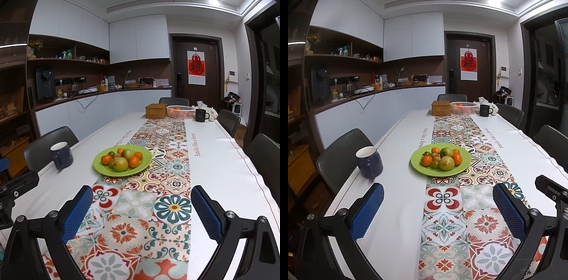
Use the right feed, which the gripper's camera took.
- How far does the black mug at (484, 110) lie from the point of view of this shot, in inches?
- ~40.0 in
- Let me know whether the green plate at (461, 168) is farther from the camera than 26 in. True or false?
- false
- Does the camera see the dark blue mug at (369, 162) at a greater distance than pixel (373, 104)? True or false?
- false
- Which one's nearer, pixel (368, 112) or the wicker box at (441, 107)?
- the wicker box at (441, 107)
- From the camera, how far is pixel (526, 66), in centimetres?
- ~135.0 cm
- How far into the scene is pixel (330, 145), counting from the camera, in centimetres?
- ~44.7 cm
